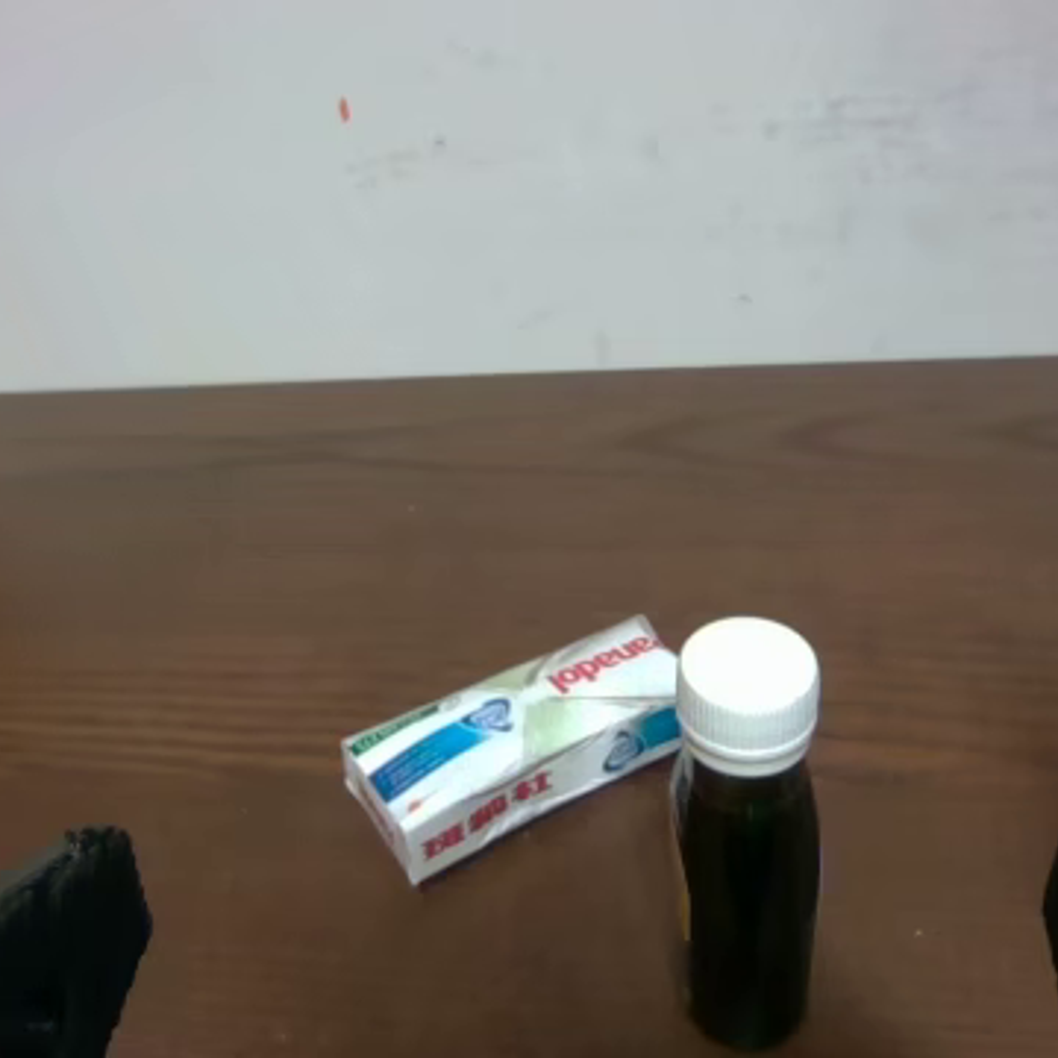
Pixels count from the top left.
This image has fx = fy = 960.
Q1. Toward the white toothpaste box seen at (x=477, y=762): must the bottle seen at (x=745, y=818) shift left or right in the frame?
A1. left

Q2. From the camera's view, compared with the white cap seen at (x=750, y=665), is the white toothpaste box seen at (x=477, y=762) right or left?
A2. left

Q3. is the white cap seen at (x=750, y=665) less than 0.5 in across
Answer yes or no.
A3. no

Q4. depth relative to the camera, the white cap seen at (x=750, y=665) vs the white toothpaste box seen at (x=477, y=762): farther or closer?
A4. closer

